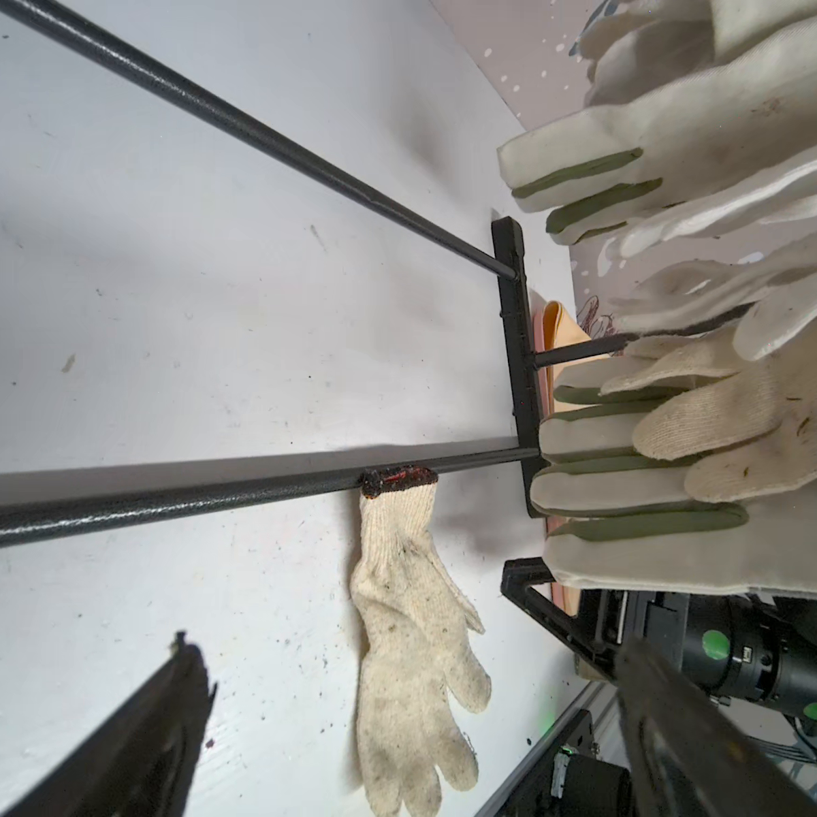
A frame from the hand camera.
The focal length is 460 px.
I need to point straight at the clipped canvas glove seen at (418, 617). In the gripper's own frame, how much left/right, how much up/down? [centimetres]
0.7 centimetres right, 18.3 centimetres down.

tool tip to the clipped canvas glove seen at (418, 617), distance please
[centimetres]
24.3 centimetres.

